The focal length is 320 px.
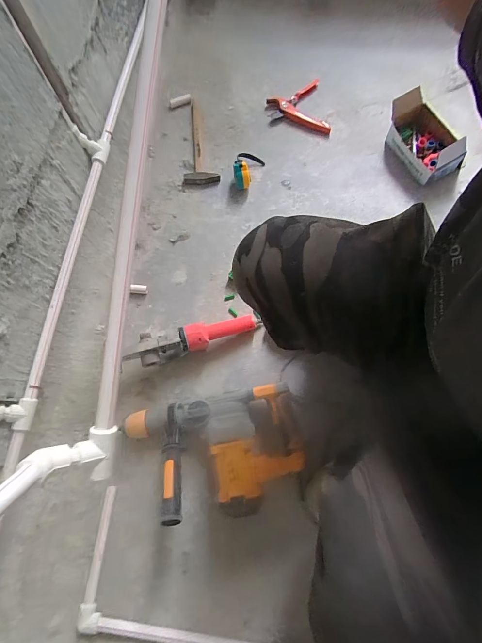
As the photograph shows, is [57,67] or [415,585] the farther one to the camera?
[57,67]

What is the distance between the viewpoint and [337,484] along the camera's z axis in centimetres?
34.6

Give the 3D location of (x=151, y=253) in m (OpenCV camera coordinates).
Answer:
(-0.236, -0.177, 0.830)

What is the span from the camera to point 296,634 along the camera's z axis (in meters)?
0.585

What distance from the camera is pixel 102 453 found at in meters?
0.345

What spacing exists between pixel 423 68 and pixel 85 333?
126.1cm

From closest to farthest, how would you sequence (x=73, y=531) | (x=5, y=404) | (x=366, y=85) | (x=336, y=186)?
(x=5, y=404) → (x=73, y=531) → (x=336, y=186) → (x=366, y=85)

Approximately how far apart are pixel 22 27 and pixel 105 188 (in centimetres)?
31.1

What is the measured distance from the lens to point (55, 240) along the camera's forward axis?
629mm

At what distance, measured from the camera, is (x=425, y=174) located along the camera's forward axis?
853mm

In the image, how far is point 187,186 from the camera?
88.0 cm

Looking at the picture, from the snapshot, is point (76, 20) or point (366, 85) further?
point (366, 85)

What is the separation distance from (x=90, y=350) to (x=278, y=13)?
129.7 centimetres

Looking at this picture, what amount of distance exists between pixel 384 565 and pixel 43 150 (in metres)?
0.755

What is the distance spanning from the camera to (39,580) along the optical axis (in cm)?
61.9

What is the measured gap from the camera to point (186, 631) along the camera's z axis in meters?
0.588

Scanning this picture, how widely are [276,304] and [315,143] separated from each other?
2.690 feet

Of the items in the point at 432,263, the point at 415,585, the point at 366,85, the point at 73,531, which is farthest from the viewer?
the point at 366,85

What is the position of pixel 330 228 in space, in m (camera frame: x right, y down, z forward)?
(0.093, -0.096, 0.326)

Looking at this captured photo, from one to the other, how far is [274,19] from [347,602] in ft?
4.865

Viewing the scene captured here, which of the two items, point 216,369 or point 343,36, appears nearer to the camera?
point 216,369

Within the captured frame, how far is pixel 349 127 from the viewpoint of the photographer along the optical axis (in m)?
0.946

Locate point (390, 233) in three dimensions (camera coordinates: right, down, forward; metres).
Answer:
(0.171, -0.100, 0.361)
